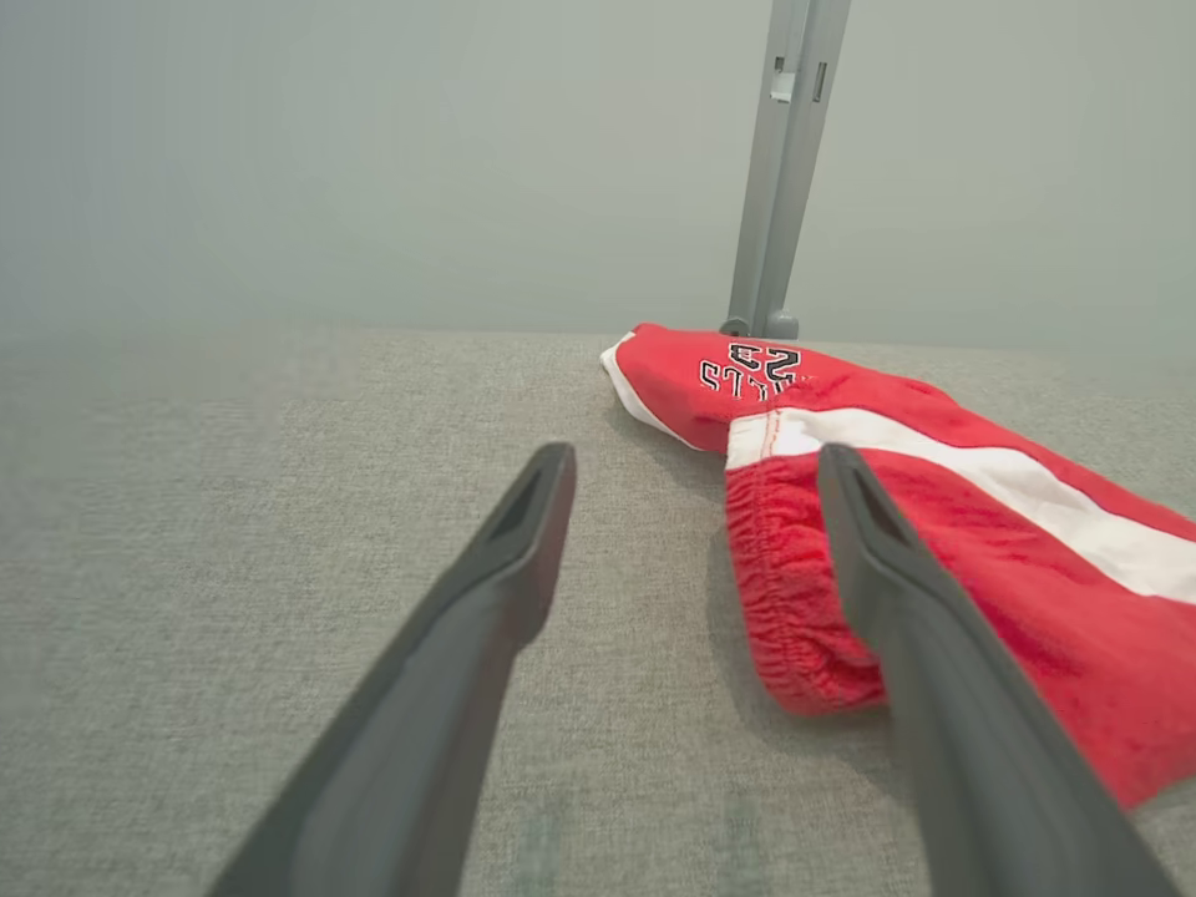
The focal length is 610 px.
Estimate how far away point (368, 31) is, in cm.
46.7
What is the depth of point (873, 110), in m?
0.562
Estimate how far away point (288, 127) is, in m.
0.496
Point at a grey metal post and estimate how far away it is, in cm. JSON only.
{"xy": [783, 162], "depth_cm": 57.8}
